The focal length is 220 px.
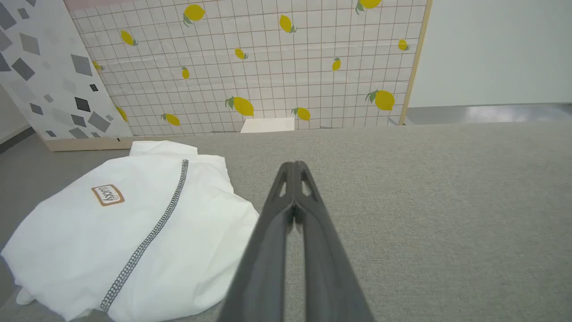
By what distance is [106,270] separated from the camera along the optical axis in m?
0.186

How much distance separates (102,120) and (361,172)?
1.176 m

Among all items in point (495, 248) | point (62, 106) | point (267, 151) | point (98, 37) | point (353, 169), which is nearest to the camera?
point (495, 248)

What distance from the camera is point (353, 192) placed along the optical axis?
29.0 cm

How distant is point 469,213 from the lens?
0.816ft

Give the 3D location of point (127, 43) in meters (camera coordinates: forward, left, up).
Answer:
(0.796, 0.577, 0.402)

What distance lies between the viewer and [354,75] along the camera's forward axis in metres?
0.827

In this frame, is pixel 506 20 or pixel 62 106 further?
pixel 62 106

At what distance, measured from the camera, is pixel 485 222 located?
0.781ft

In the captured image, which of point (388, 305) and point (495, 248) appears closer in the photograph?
point (388, 305)

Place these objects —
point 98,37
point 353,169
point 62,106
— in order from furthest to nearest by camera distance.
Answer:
point 62,106, point 98,37, point 353,169

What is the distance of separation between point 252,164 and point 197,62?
65.2cm

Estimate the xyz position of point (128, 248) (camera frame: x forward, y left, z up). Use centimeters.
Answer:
(20.5, 14.8, -9.2)

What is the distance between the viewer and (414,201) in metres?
0.270

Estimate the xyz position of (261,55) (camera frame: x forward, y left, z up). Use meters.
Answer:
(0.805, 0.084, 0.354)

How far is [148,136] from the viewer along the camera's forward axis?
1.042m

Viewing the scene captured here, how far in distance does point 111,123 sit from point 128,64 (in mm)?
327

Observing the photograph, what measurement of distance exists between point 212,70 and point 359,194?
76.7cm

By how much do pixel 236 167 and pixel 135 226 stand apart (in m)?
0.165

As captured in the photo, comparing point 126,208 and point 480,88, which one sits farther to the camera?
point 480,88

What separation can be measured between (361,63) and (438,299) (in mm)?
778

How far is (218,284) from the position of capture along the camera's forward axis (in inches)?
8.12

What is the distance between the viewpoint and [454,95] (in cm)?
102.9
